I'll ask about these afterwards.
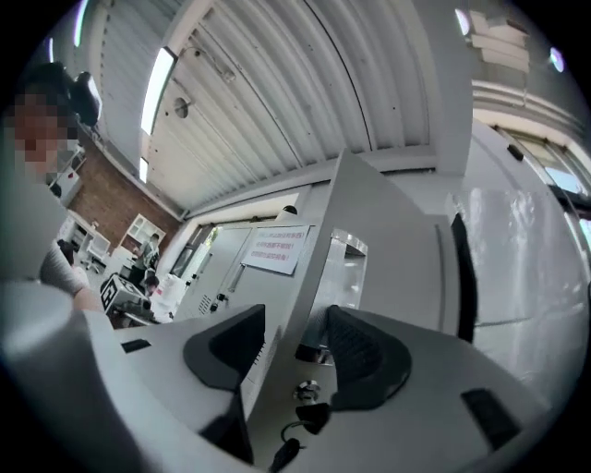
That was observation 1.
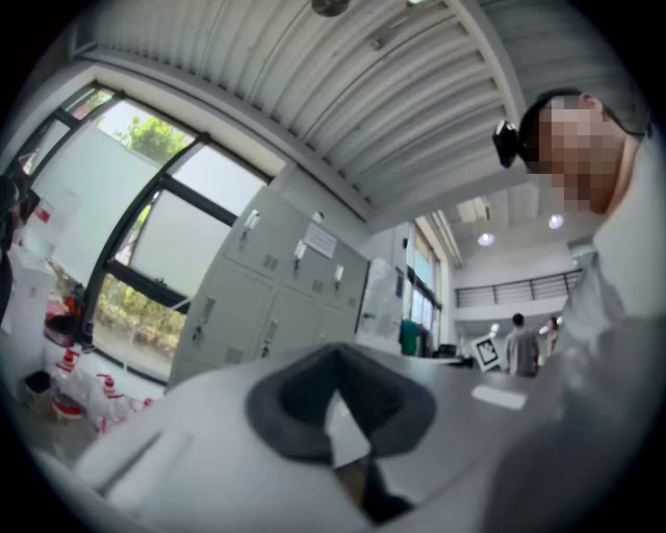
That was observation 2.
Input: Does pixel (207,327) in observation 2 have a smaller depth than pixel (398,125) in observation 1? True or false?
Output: True
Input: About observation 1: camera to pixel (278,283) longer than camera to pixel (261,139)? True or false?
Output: False
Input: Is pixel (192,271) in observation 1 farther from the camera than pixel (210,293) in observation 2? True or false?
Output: True
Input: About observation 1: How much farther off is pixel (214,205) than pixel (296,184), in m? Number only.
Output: 1.08
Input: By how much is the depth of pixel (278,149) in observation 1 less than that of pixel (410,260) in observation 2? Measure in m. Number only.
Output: 2.09
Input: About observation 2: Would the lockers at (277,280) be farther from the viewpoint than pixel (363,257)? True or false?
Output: False
